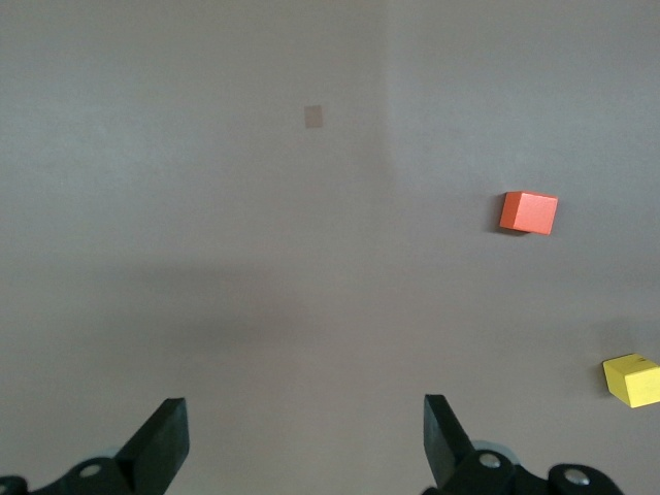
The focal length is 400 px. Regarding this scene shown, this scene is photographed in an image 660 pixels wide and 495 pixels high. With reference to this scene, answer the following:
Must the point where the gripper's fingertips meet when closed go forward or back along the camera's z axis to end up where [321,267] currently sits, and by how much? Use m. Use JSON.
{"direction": "forward", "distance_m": 0.404}

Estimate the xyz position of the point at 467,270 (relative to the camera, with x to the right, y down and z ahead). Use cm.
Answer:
(19.0, 2.6, 56.3)

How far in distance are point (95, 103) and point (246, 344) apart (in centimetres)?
39.8

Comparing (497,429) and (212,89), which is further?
(497,429)

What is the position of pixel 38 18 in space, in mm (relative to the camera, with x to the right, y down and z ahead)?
(-394, -313, 532)

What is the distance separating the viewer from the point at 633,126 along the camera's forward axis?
0.532m

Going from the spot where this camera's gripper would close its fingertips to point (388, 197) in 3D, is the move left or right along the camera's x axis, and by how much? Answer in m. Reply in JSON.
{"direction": "right", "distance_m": 0.086}

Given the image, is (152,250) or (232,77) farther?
(152,250)

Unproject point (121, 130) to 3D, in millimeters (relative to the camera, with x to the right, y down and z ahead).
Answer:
(-294, -168, 549)

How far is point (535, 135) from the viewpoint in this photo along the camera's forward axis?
53.7cm

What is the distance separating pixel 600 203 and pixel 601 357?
0.223 metres

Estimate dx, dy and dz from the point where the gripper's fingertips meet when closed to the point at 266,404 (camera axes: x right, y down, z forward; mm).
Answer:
(-90, 167, 433)

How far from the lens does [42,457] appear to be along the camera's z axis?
2.030 ft

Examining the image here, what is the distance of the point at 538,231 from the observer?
1.660 ft

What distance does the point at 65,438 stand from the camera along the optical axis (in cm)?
61.4

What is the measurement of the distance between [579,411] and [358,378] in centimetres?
33.1

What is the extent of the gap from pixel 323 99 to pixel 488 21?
23.8 cm

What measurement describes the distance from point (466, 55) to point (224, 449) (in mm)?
665

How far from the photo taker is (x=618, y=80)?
52.4 centimetres

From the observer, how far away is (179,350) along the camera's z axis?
59.0cm

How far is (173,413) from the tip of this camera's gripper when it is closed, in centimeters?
5.2

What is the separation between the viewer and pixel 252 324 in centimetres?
58.2

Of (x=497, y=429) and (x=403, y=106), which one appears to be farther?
(x=497, y=429)

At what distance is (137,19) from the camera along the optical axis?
529 millimetres

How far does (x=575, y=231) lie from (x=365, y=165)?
0.307 metres
